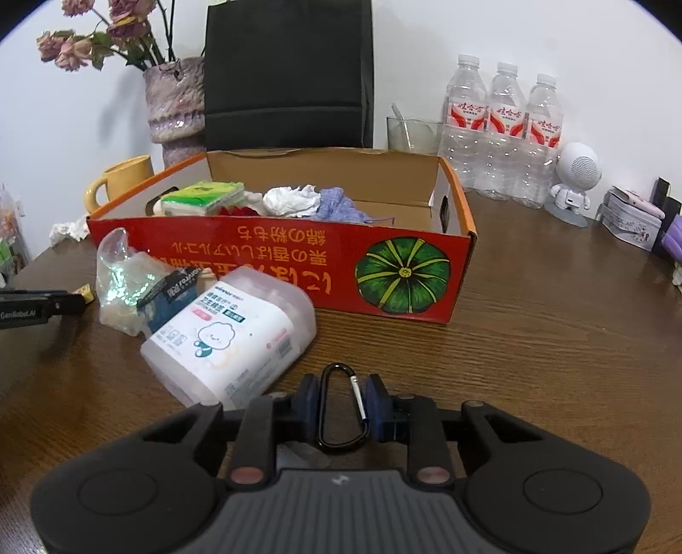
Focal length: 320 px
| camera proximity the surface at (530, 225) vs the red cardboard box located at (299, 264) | the red cardboard box located at (299, 264) |
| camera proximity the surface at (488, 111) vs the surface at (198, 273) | the surface at (198, 273) |
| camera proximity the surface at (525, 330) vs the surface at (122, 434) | the surface at (122, 434) |
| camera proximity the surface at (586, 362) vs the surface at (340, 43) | the surface at (586, 362) |
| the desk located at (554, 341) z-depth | 20 cm |
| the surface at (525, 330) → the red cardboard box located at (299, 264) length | 17 cm |
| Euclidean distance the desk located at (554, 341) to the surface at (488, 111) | 36 cm |
